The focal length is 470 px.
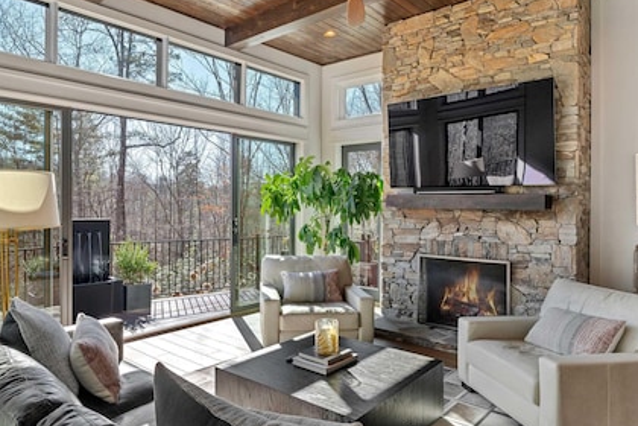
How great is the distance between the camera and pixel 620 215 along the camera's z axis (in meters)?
4.52

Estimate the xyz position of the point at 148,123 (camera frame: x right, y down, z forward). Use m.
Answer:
(-1.96, -1.02, 5.16)

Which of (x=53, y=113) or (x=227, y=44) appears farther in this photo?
(x=227, y=44)

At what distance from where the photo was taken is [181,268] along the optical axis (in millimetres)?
5791

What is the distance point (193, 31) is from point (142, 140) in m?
1.37

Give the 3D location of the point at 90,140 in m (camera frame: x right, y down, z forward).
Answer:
(-2.32, -0.73, 4.54)

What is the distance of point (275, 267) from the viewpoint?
469cm

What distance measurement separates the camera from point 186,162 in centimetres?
554

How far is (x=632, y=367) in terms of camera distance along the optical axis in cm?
275

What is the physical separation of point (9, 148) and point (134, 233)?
78.4 inches

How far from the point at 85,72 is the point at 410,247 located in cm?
369

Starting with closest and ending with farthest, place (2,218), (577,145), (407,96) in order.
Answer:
(2,218) → (577,145) → (407,96)

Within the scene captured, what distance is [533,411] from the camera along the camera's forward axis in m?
2.87

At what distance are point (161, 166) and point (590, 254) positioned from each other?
4565 millimetres

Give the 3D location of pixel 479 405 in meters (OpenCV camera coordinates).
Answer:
(1.06, 1.28, 3.34)

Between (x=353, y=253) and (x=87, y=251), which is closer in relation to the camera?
(x=87, y=251)

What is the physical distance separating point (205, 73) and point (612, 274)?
4.53 metres

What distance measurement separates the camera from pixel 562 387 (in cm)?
269

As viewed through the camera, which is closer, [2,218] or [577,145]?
[2,218]

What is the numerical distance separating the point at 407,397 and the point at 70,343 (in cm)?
178

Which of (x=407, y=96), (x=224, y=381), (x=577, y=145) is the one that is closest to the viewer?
(x=224, y=381)

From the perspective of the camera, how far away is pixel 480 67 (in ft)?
15.3

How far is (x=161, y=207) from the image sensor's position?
5.56 meters
